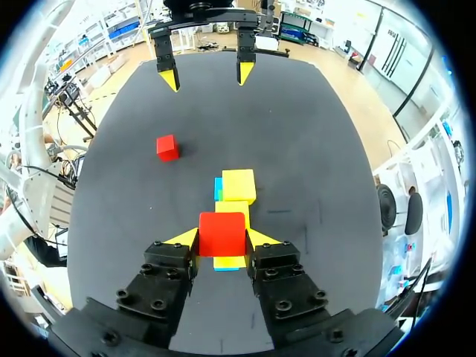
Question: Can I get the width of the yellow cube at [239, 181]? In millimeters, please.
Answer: 29 mm

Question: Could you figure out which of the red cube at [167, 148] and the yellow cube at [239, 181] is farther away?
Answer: the red cube

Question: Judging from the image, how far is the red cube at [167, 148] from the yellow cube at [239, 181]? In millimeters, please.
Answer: 143 mm

